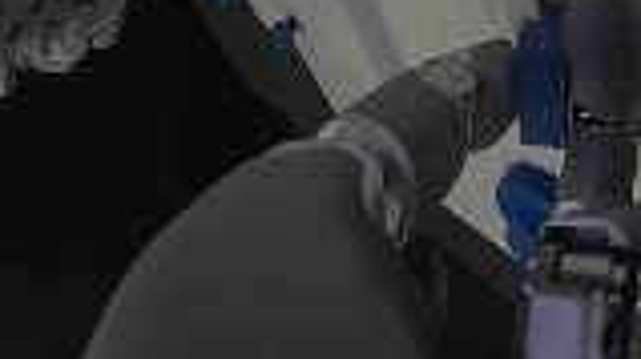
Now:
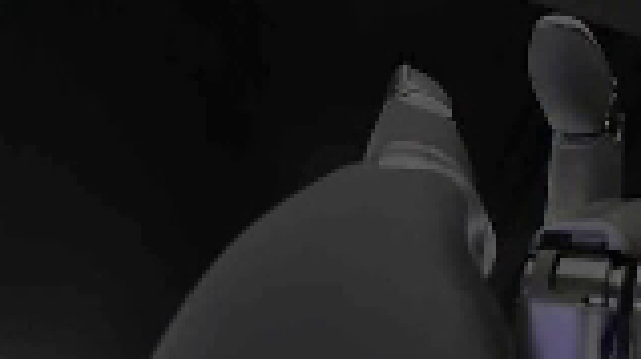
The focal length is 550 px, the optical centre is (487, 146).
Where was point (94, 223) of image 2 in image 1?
out of view
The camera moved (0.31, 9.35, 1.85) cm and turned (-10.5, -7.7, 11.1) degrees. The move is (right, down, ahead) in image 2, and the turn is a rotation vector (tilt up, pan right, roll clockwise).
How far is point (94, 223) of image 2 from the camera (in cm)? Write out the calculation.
In image 1: out of view, so can't triangulate
Depth ≈ 93.4 cm
